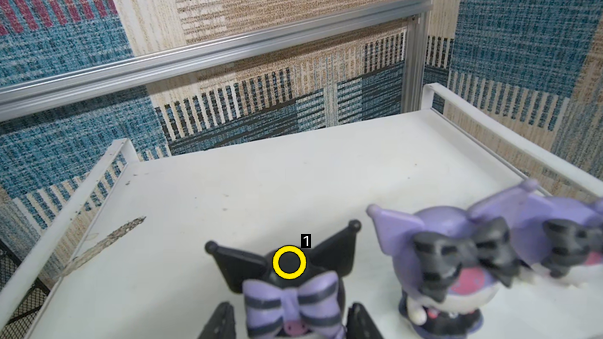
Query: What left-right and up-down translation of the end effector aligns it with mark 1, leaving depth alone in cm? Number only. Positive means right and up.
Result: (-0.2, 1.6)
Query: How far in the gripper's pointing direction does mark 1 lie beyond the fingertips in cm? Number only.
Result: 0.8
